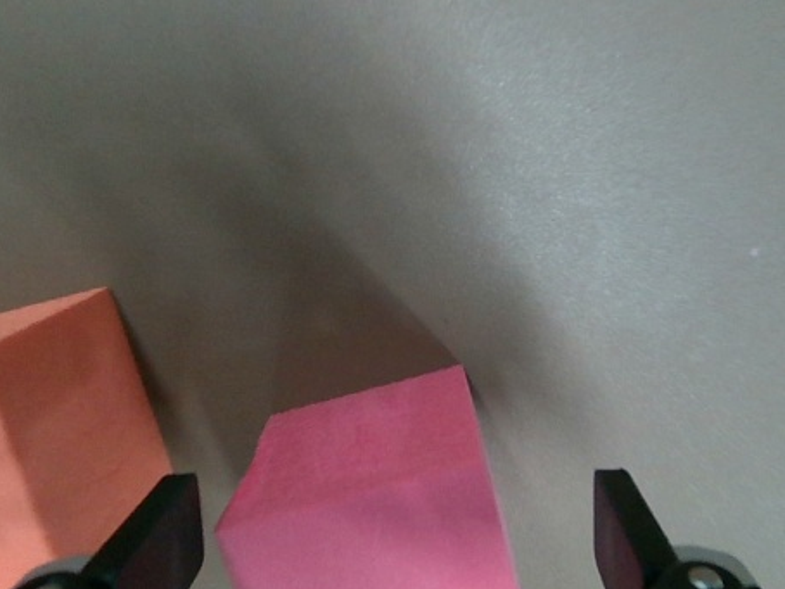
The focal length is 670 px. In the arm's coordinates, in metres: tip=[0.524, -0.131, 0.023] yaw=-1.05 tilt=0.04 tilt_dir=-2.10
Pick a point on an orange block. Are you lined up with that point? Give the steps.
Orange block: pixel (26, 446)
Where the gripper would land: (399, 480)
Gap right in the image ≈ -0.078 m
Gap up in the image ≈ 0.019 m
Image right, in the arm's axes = (cos(yaw), sin(yaw)) = (cos(-1.05), sin(-1.05)) = (0.498, -0.867)
Image up, in the arm's axes = (-sin(yaw), cos(yaw)) = (0.867, 0.498)
Move = gap right × image right + gap up × image up = -0.078 × (0.498, -0.867) + 0.019 × (0.867, 0.498) = (-0.022, 0.077) m
Target = tip + move = (0.524, -0.131) + (-0.022, 0.077) = (0.502, -0.054) m
Length of the move = √((-0.022)² + 0.077²) = 0.080 m
Lined up (within 0.02 m)? 0.080 ≥ 0.02, so no
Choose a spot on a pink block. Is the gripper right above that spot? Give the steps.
Pink block: pixel (360, 529)
Where the gripper would land: (399, 480)
Gap right in the image ≈ -0.007 m
Gap up in the image ≈ 0.004 m
Image right, in the arm's axes = (cos(yaw), sin(yaw)) = (cos(-1.05), sin(-1.05)) = (0.498, -0.867)
Image up, in the arm's axes = (-sin(yaw), cos(yaw)) = (0.867, 0.498)
Move = gap right × image right + gap up × image up = -0.007 × (0.498, -0.867) + 0.004 × (0.867, 0.498) = (0.000, 0.008) m
Target = tip + move = (0.524, -0.131) + (0.000, 0.008) = (0.524, -0.123) m
Length of the move = √(0.000² + 0.008²) = 0.008 m
Lined up (within 0.02 m)? 0.008 < 0.02, so yes
